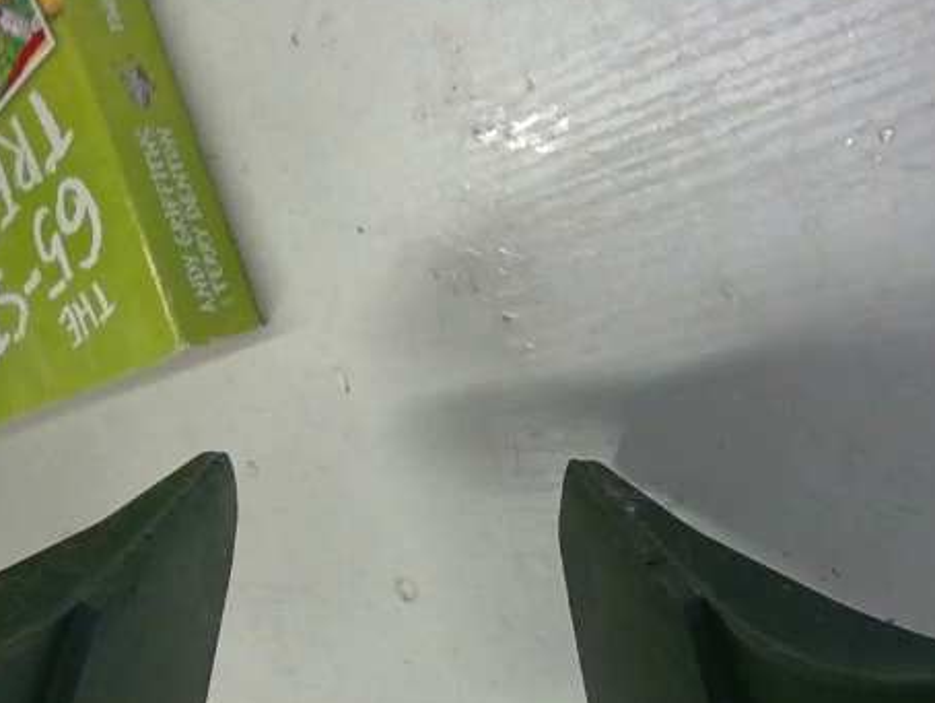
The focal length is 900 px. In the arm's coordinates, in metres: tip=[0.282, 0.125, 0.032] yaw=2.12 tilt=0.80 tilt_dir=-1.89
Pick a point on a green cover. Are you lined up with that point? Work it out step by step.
Green cover: pixel (5, 238)
Spot straight below the gripper: (477, 425)
Offset right in the image ≈ -0.110 m
Offset up in the image ≈ 0.030 m
Image right, in the arm's axes = (cos(yaw), sin(yaw)) = (cos(2.12), sin(2.12)) = (-0.522, 0.853)
Image up, in the arm's axes = (-sin(yaw), cos(yaw)) = (-0.853, -0.522)
Move = offset right × image right + offset up × image up = -0.110 × (-0.522, 0.853) + 0.030 × (-0.853, -0.522) = (0.032, -0.109) m
New position = tip + move = (0.282, 0.125) + (0.032, -0.109) = (0.314, 0.016) m
Length of the move = √(0.032² + (-0.109)²) = 0.114 m
Lined up (within 0.02 m)? 0.114 ≥ 0.02, so no
